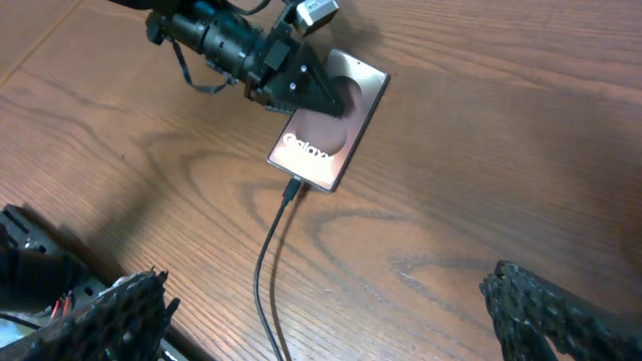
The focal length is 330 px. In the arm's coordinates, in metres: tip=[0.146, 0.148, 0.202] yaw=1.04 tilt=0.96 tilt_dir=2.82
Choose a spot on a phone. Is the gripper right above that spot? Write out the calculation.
Phone: pixel (317, 141)
Where the gripper would land: (391, 335)
Gap right in the image: about -0.058 m
Gap up in the image: about 0.191 m
Image right, in the arm's axes = (cos(yaw), sin(yaw)) = (cos(1.04), sin(1.04)) = (0.506, 0.862)
Image up, in the arm's axes = (-sin(yaw), cos(yaw)) = (-0.862, 0.506)
Move = gap right * image right + gap up * image up = -0.058 * (0.506, 0.862) + 0.191 * (-0.862, 0.506) = (-0.194, 0.047) m
Target = tip + move = (0.146, 0.148) + (-0.194, 0.047) = (-0.048, 0.195) m
Length of the move = sqrt((-0.194)^2 + 0.047^2) = 0.200 m
Lined up (within 0.02 m)? 0.200 >= 0.02, so no
